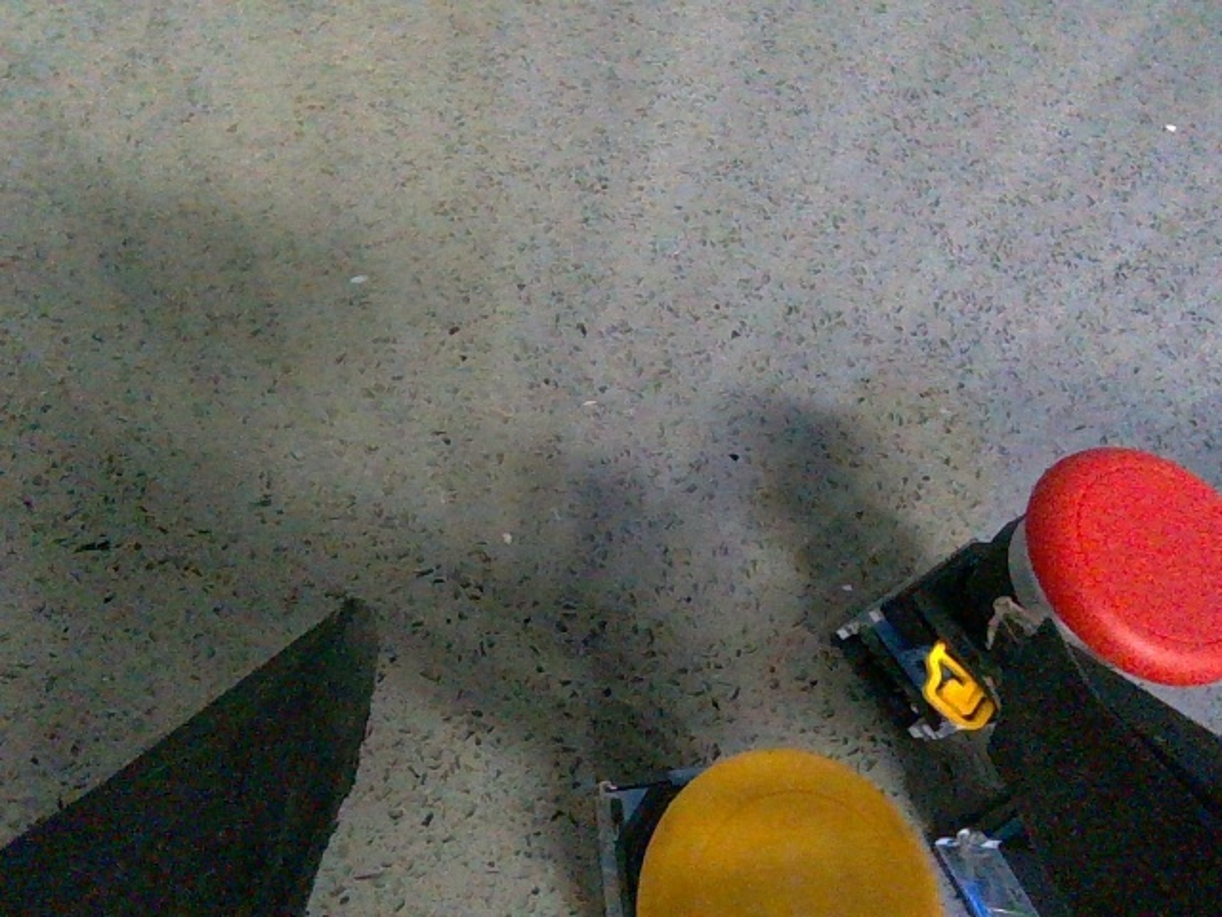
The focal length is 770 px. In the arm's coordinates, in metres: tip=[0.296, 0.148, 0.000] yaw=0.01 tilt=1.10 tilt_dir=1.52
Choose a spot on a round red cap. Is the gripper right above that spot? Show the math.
Round red cap: pixel (1121, 526)
Going straight down, the gripper lands at: (599, 753)
Offset right in the picture ~ 0.069 m
Offset up in the picture ~ 0.019 m
Picture right, in the arm's axes = (cos(yaw), sin(yaw)) = (cos(0.01), sin(0.01)) = (1.000, 0.010)
Picture up, in the arm's axes = (-sin(yaw), cos(yaw)) = (-0.010, 1.000)
Move = offset right * picture right + offset up * picture up = 0.069 * (1.000, 0.010) + 0.019 * (-0.010, 1.000) = (0.069, 0.020) m
Target = tip + move = (0.296, 0.148) + (0.069, 0.020) = (0.365, 0.168) m
Length of the move = sqrt(0.069**2 + 0.020**2) = 0.072 m
Lined up (within 0.02 m)? 0.072 >= 0.02, so no
